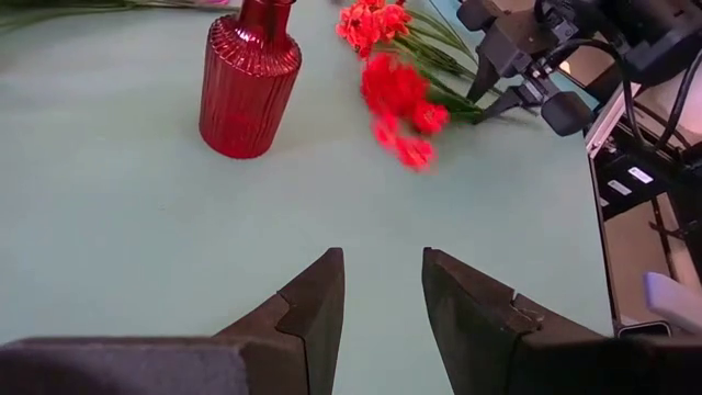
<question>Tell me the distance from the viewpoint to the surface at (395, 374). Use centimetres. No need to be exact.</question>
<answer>Roughly 24 cm from the viewpoint.</answer>
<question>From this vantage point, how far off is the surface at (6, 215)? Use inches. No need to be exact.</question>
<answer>Estimated at 8 in.</answer>
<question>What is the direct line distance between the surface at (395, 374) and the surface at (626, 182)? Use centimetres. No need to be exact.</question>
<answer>Roughly 66 cm in a straight line.</answer>
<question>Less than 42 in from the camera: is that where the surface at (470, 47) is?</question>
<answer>yes</answer>
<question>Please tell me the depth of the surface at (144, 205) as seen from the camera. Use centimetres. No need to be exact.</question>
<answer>About 23 cm from the camera.</answer>
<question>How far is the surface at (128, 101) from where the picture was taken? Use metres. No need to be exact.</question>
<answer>It's 0.26 m away.</answer>
